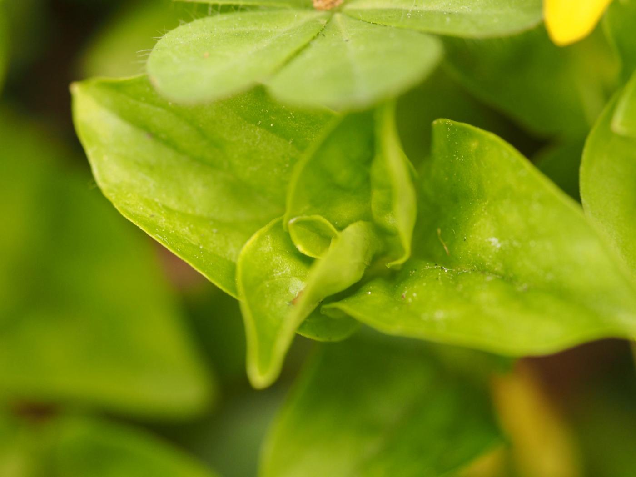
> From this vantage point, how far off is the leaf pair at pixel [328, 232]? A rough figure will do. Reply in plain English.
Approximately 40 mm.
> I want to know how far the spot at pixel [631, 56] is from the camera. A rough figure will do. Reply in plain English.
The depth is 43 mm.
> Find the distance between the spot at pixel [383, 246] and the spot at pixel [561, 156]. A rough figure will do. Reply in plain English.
About 11 mm.
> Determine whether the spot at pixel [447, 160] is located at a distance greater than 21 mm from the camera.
yes
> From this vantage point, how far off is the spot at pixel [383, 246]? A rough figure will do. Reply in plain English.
Its depth is about 41 mm.
